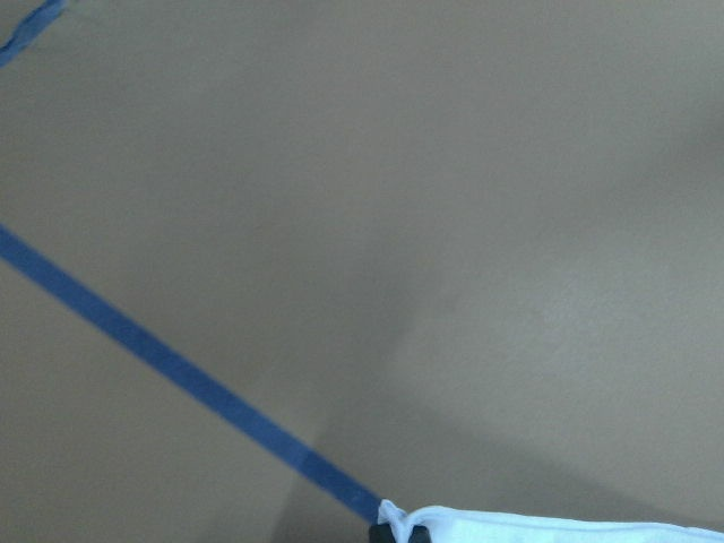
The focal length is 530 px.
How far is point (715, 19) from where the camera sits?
30.7cm

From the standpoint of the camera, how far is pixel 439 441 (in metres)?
0.220

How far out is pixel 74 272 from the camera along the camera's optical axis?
0.689 feet

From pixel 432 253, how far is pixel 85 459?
16.2 centimetres

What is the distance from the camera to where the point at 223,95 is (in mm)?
239

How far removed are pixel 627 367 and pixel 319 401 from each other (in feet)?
0.471

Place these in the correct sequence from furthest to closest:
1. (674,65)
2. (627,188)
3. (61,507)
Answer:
1. (674,65)
2. (627,188)
3. (61,507)

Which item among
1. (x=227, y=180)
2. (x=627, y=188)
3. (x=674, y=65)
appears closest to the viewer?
(x=227, y=180)

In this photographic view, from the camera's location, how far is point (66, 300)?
0.207 meters

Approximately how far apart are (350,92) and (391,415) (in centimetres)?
15.1

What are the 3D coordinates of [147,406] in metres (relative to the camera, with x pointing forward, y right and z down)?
(0.203, -0.083, 0.051)

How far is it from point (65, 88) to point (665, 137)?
0.295 m

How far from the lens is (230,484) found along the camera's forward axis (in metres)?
0.202

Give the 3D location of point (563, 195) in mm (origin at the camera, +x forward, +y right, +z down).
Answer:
(260, 99, -39)

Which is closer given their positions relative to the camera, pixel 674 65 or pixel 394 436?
pixel 394 436

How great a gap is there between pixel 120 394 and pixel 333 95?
0.525ft

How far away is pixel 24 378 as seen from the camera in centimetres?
19.8

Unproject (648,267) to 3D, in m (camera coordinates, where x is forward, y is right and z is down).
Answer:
(0.259, 0.141, -0.003)

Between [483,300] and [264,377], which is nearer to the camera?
[264,377]

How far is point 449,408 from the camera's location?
0.225 metres

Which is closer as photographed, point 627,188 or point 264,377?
point 264,377

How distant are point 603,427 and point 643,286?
7.2 cm

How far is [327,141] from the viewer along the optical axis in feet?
0.798
